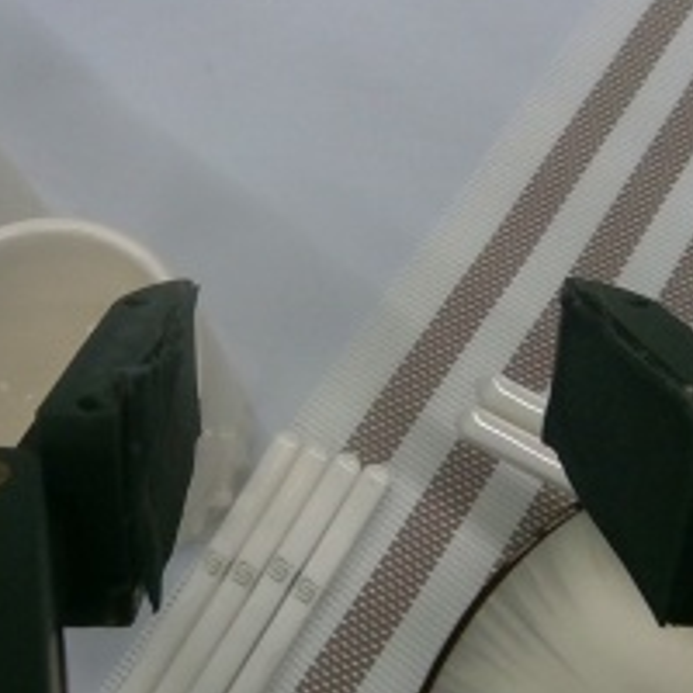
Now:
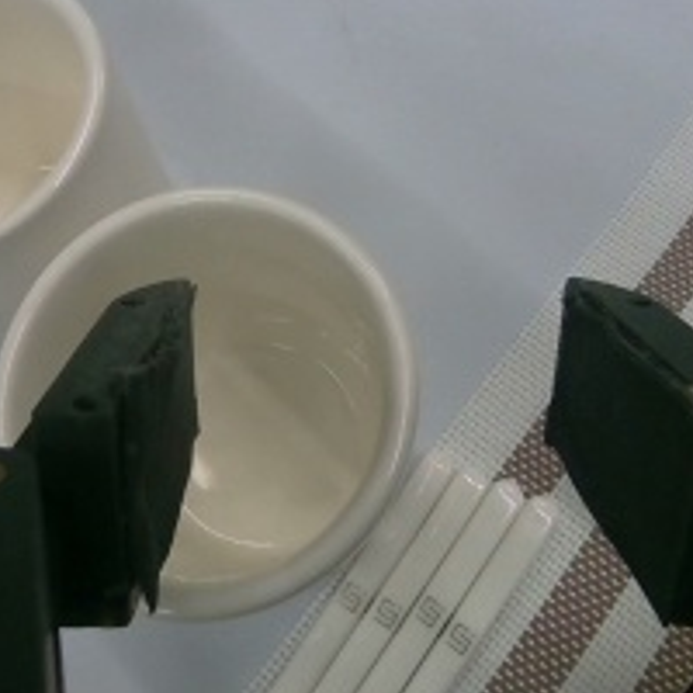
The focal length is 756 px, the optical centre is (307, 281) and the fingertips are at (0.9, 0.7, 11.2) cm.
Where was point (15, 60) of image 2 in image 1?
out of view
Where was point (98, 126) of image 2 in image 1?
out of view
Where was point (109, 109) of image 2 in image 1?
out of view
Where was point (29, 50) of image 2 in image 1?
out of view
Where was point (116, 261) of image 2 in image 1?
out of view
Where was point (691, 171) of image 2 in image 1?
[517, 164]
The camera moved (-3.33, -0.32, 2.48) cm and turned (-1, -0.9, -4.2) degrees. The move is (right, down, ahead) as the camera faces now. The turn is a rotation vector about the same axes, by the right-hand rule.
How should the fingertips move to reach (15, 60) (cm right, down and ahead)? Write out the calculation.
Same point in image 1: out of view, so can't triangulate
Estimated depth ≈ 15.5 cm
Right of the camera = (x - centre x) × depth / focal length = (15 - 307) × 15.5 / 756 = -6.0 cm
Down from the camera = (y - centre y) × depth / focal length = (60 - 281) × 15.5 / 756 = -4.5 cm
Offset = (right, down, depth) - fingertips = (-6.0, -4.5, 15.5) - (0.9, 0.7, 11.2) = (-6.9, -5.2, 4.3) cm
Would closing now pinch that exact spot? no
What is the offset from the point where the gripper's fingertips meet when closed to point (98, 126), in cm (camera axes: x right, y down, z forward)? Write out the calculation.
Same point in image 1: out of view, so can't triangulate
Estimated depth ≈ 12.6 cm
Right of the camera = (x - centre x) × depth / focal length = (98 - 307) × 12.6 / 756 = -3.5 cm
Down from the camera = (y - centre y) × depth / focal length = (126 - 281) × 12.6 / 756 = -2.6 cm
Offset = (right, down, depth) - fingertips = (-3.5, -2.6, 12.6) - (0.9, 0.7, 11.2) = (-4.4, -3.3, 1.4) cm
Would closing now pinch that exact spot? no
